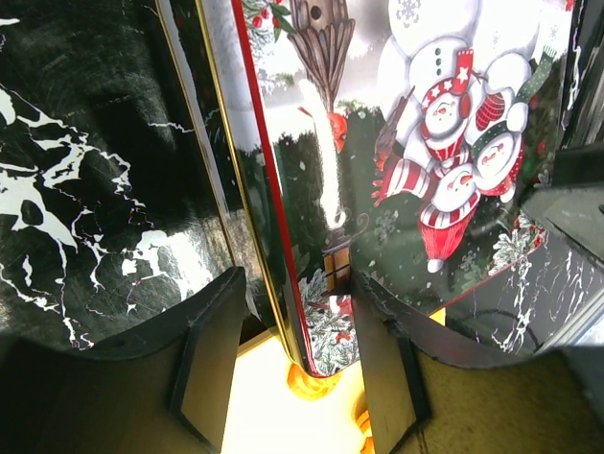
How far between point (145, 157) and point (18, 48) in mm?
51

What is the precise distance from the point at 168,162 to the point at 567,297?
1.795 ft

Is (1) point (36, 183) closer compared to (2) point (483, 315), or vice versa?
(1) point (36, 183)

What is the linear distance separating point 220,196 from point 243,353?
0.089 m

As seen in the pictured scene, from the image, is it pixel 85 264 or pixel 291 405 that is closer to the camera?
pixel 85 264

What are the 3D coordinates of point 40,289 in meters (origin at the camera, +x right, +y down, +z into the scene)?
(-0.103, 0.024, 0.145)

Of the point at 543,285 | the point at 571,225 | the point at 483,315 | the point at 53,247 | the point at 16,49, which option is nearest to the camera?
the point at 16,49

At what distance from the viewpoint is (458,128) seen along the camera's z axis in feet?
0.503

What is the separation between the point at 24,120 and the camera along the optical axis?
126 mm

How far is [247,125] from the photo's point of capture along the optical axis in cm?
10.8

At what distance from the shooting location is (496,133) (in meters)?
0.168

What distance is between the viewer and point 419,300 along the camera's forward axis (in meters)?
0.180

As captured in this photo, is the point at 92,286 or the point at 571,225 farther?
the point at 571,225

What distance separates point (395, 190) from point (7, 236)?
145 mm

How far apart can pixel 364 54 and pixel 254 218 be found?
6.3cm

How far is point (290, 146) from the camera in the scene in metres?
0.115

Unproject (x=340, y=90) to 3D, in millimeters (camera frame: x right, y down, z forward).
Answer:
(12, -43, 118)

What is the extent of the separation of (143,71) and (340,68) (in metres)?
0.078

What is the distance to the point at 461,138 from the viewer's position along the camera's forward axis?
6.15 inches

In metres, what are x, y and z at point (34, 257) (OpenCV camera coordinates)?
(-0.102, 0.012, 0.141)

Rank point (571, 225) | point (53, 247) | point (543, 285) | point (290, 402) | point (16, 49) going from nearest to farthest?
point (16, 49) < point (53, 247) < point (571, 225) < point (290, 402) < point (543, 285)

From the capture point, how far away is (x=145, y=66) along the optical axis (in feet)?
0.464

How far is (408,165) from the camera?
0.145m
